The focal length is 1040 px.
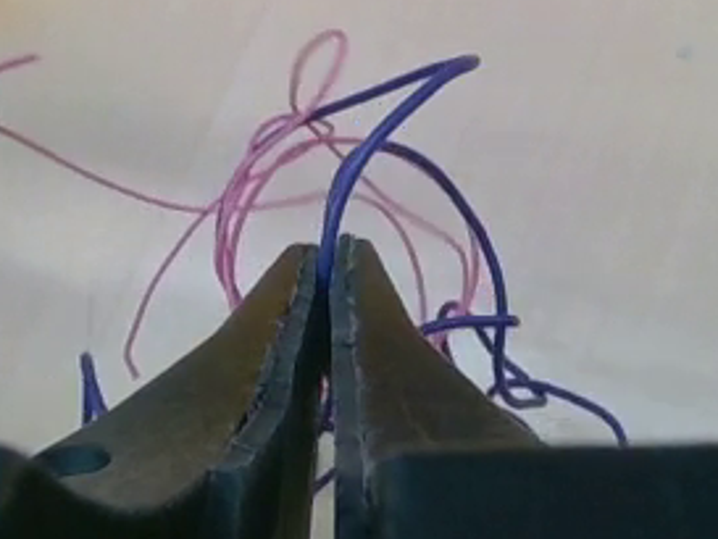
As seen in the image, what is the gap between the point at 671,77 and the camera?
269 millimetres

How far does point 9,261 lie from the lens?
0.337m

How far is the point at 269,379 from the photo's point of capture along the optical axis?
3.76 inches

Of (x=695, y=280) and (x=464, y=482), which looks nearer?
(x=464, y=482)

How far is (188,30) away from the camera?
0.344 m

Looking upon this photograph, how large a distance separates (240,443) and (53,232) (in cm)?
27.0

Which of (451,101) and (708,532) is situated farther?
(451,101)

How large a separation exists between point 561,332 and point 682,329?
0.094ft

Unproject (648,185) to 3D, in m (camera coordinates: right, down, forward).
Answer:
(0.073, -0.022, 0.262)

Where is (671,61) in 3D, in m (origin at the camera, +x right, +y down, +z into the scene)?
(0.083, -0.055, 0.271)

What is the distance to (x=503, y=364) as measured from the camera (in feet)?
0.853

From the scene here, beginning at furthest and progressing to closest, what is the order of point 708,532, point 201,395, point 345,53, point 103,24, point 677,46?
1. point 103,24
2. point 345,53
3. point 677,46
4. point 201,395
5. point 708,532

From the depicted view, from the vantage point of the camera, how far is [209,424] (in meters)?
0.085

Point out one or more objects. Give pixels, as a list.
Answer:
- pink wire (103, 185)
- blue wire (411, 109)

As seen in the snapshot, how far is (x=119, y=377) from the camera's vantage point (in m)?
0.304

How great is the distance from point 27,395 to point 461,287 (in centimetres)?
13.5

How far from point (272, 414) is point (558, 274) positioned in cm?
18.4

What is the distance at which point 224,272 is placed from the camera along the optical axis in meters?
0.301
